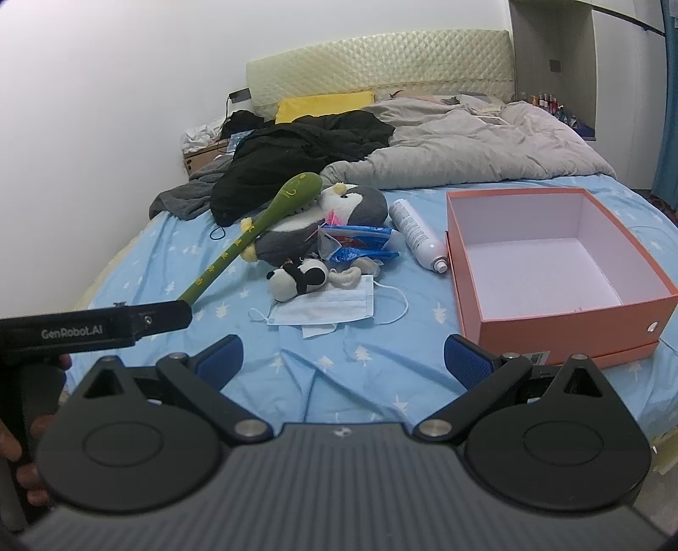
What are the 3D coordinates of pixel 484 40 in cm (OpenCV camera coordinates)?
(89.1, -141.1, 148.4)

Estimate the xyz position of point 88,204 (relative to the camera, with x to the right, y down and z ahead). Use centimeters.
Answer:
(-127.9, -28.9, 116.5)

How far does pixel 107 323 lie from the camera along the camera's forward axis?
0.407 ft

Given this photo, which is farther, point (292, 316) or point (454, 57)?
point (454, 57)

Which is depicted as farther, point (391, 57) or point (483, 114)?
point (391, 57)

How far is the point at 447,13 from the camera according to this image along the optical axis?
1.47 meters

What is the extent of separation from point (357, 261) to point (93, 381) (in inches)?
19.86

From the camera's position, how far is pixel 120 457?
0.04 meters

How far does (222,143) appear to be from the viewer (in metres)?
1.84

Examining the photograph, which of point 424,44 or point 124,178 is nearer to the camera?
point 124,178

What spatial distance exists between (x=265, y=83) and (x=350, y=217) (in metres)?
1.78

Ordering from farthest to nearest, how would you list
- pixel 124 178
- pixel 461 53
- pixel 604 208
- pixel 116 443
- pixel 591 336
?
pixel 461 53 → pixel 124 178 → pixel 604 208 → pixel 591 336 → pixel 116 443

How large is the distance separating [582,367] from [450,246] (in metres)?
0.49

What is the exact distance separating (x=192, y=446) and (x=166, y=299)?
0.68 meters

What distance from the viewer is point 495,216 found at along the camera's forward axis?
549mm

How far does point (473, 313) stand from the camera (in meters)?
0.32

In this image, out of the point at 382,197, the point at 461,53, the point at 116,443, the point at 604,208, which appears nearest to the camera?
the point at 116,443

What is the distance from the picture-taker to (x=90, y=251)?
3.906 ft

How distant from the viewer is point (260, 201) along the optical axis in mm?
845

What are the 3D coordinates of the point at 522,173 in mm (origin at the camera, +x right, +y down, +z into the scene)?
(493, -244, 746)

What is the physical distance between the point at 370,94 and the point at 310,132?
114.8cm

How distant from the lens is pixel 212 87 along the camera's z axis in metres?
1.86

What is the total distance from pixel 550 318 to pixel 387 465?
295 millimetres
